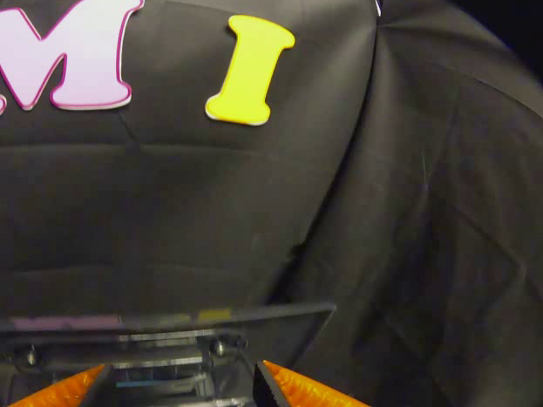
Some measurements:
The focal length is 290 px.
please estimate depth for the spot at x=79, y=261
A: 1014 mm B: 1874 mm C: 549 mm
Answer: C: 549 mm
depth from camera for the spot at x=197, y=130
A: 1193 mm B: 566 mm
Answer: B: 566 mm
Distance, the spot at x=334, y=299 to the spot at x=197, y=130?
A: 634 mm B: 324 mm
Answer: A: 634 mm
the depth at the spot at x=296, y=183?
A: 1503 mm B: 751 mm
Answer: B: 751 mm
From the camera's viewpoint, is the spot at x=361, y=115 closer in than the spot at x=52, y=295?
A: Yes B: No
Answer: B: No
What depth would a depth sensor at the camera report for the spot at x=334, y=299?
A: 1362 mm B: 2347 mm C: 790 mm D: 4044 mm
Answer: C: 790 mm
